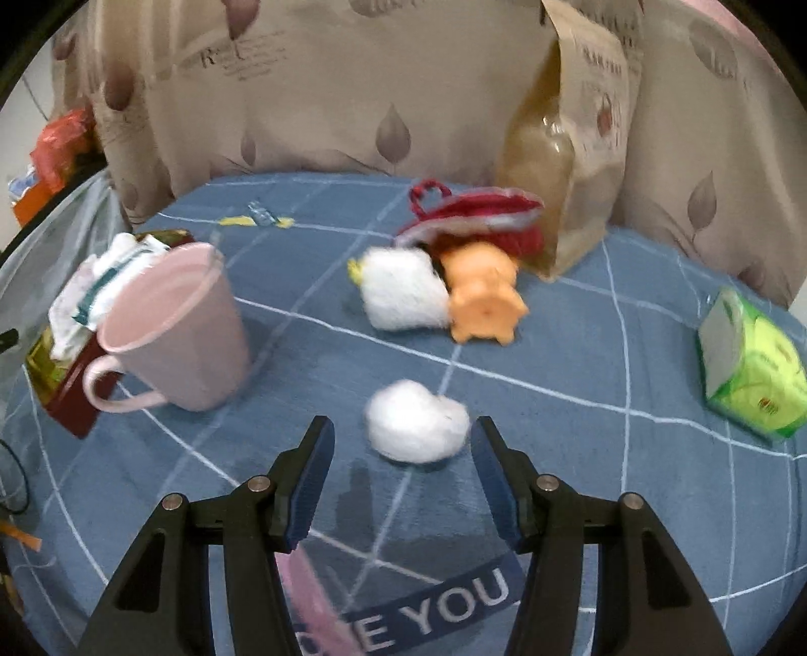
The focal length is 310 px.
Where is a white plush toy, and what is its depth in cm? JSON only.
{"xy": [403, 292], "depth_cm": 18.3}
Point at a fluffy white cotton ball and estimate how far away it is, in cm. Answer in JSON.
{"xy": [416, 429], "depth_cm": 13.2}
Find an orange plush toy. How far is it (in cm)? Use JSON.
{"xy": [484, 298], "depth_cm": 18.0}
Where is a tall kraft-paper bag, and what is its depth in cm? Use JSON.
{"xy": [569, 166], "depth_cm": 16.9}
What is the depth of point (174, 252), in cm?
17.1
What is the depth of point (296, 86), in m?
0.327
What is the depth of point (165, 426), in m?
0.166
